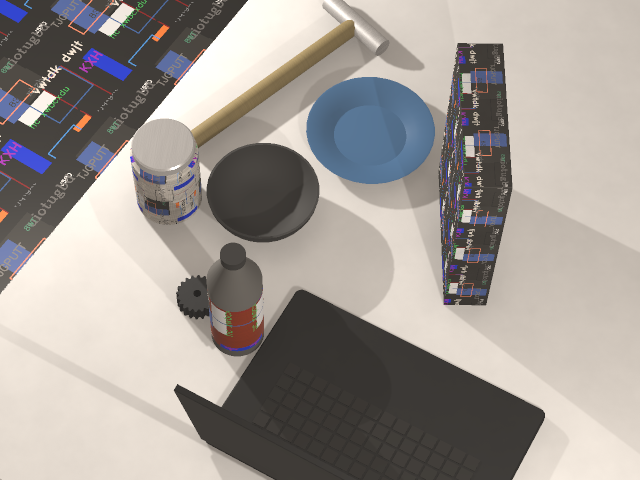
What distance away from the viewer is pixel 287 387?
198.7cm

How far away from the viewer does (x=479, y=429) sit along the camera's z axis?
1.964m

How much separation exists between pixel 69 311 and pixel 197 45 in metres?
1.304

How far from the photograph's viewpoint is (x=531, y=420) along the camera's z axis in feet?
6.467

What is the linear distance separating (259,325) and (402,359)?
0.183 meters

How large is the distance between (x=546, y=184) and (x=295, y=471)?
579mm

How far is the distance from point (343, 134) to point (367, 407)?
0.405 m

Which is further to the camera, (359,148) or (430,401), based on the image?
(359,148)

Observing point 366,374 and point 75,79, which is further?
point 75,79

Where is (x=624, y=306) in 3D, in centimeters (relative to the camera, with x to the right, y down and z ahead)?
(38.8, 8.5, 206.5)

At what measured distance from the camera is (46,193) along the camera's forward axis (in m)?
3.079

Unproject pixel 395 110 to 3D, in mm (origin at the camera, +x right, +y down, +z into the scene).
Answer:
(103, -176, 2204)

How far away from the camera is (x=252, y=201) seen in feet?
6.988

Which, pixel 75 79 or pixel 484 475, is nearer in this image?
pixel 484 475

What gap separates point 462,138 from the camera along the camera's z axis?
184.9cm

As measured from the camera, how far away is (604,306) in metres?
2.065

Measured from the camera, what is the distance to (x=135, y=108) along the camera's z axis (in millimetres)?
3179
